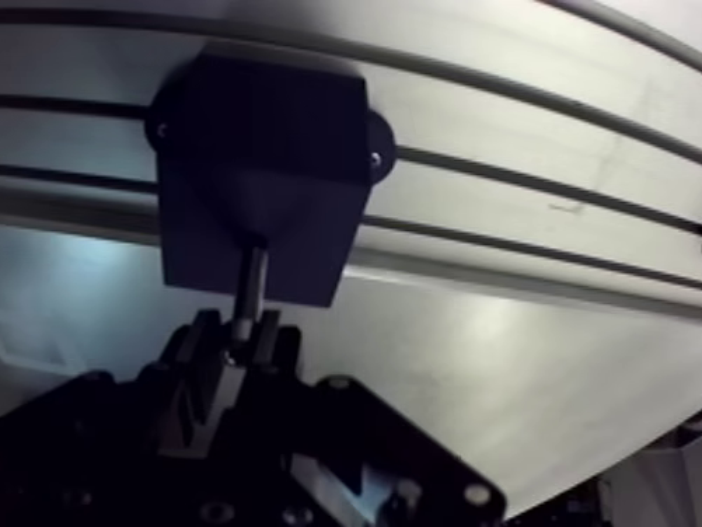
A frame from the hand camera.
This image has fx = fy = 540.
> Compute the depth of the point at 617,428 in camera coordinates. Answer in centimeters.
52.0cm
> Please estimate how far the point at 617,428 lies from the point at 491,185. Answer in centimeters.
39.8cm
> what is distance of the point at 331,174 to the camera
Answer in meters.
0.182m
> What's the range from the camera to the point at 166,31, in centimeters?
20.2cm
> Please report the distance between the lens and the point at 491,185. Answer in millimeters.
273mm
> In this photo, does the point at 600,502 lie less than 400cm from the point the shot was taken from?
yes
